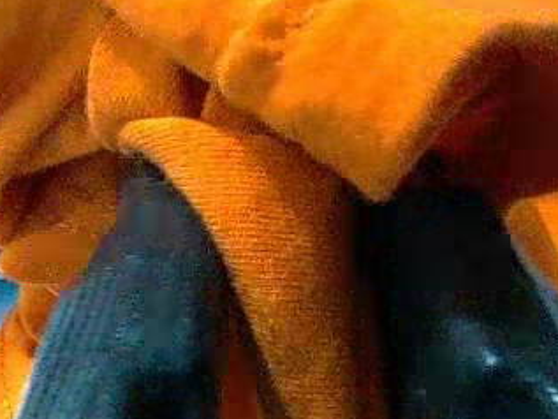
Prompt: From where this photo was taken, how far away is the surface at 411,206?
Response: It's roughly 7 cm from the lens.

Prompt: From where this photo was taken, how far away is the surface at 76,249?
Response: It's roughly 11 cm from the lens.

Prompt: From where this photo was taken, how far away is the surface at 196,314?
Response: It's roughly 6 cm from the lens.

